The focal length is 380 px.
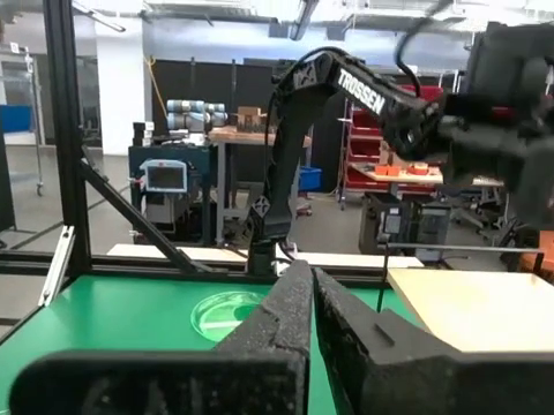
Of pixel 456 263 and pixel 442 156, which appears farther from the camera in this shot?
pixel 456 263

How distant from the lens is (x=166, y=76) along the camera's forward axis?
12.100 ft

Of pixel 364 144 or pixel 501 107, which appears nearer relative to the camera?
pixel 501 107

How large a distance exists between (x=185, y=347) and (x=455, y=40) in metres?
5.21

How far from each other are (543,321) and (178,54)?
16.395ft

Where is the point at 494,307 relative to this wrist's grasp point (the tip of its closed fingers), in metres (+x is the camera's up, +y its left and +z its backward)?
(-0.086, -0.220, -0.285)

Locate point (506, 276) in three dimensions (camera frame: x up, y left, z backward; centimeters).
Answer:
(-8.7, -28.9, -47.2)

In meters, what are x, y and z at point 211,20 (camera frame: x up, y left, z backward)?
(2.308, 0.805, -4.560)

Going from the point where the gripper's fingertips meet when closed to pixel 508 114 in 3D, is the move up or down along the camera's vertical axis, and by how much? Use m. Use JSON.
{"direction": "up", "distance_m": 0.098}

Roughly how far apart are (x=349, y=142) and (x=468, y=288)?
3362 mm

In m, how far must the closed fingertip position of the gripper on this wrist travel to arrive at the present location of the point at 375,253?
2.85

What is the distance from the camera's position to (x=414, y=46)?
464.4 cm

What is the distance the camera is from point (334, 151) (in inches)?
154.34

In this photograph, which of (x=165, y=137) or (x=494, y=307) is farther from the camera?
(x=165, y=137)

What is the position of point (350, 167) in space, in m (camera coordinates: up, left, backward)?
(0.398, -0.730, -3.747)

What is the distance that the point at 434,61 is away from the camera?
183.41 inches

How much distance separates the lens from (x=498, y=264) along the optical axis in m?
2.91

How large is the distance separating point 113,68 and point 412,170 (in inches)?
147.29

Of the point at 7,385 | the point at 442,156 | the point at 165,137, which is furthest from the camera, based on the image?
the point at 165,137

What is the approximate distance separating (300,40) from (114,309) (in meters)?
4.70

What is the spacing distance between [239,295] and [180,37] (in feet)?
15.51

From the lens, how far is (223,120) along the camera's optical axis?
10.103ft

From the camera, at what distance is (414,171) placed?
118.16 inches

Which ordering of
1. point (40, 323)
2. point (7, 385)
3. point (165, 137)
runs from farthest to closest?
point (165, 137) > point (40, 323) > point (7, 385)

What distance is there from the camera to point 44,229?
3.04 m

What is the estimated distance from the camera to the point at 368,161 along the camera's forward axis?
3.65 metres

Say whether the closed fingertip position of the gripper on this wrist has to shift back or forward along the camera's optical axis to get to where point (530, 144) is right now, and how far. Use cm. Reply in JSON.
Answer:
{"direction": "forward", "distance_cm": 17.0}
